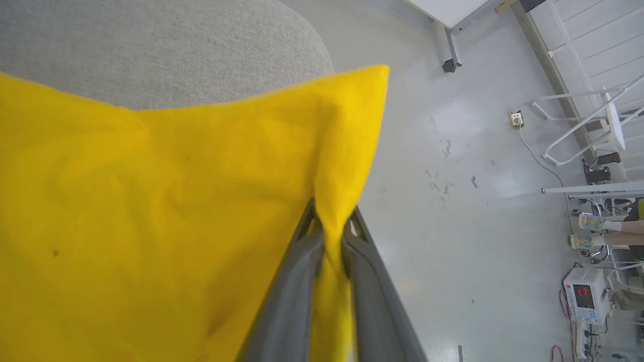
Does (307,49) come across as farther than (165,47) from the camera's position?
Yes

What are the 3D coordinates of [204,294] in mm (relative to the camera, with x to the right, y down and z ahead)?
(-73, 70, 151)

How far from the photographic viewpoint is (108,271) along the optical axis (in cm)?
14.8

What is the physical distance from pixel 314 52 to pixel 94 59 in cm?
21.9

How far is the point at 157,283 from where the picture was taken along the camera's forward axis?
15.3 cm

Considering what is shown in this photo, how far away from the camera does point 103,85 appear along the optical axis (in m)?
0.162

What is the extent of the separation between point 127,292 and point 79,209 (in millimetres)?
59

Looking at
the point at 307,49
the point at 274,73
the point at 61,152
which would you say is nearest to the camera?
the point at 61,152

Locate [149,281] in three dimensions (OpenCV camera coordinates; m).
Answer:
(-0.109, 0.063, 0.152)

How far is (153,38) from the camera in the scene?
19.0cm

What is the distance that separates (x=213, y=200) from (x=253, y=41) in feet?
0.598

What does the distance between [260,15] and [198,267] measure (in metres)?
0.264

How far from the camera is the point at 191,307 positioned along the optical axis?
0.153 metres

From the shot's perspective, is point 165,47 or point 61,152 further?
point 165,47

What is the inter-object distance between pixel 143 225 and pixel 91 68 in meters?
0.114

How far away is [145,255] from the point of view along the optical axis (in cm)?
15.3

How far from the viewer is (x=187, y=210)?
0.156 meters

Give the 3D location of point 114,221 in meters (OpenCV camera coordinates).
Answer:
(-0.130, 0.026, 0.151)

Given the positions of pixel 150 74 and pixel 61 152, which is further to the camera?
pixel 150 74

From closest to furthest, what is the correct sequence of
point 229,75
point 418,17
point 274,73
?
1. point 229,75
2. point 274,73
3. point 418,17

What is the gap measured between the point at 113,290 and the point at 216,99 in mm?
154

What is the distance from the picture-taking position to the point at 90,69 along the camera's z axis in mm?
160

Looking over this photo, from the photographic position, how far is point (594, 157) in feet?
7.423
